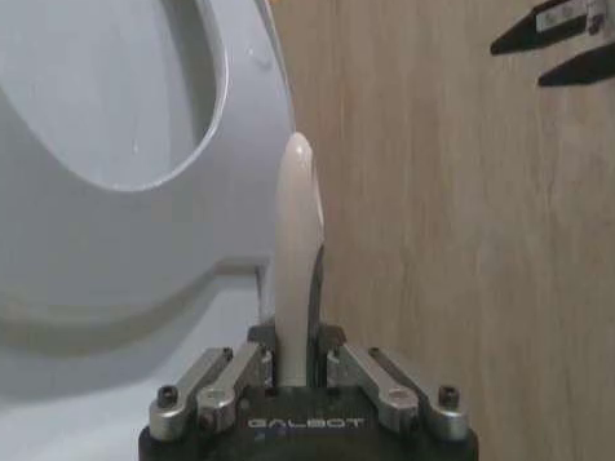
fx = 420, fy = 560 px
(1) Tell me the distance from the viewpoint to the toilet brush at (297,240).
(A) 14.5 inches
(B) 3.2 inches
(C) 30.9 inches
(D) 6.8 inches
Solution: (D) 6.8 inches
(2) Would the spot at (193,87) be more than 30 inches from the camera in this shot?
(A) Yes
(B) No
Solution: (B) No
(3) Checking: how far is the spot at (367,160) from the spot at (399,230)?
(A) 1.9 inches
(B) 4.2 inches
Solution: (B) 4.2 inches
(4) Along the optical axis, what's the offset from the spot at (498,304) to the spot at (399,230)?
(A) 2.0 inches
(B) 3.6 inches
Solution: (B) 3.6 inches
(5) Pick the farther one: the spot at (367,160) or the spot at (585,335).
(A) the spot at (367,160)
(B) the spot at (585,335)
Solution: (A) the spot at (367,160)
